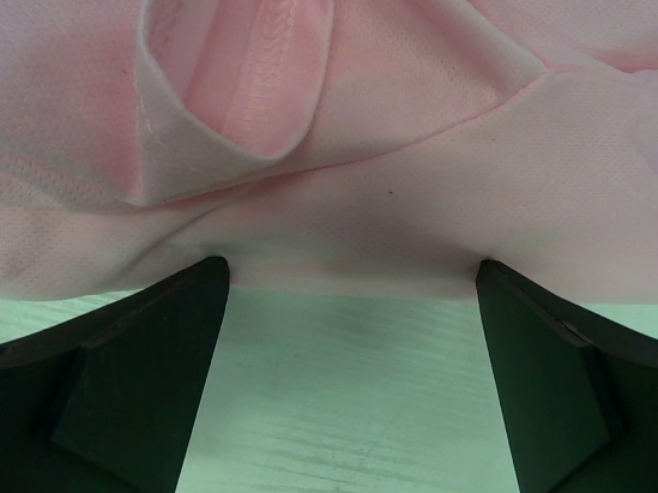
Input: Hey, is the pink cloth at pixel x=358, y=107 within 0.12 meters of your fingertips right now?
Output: yep
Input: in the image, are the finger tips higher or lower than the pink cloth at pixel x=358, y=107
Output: lower
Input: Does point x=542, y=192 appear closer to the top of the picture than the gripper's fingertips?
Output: yep
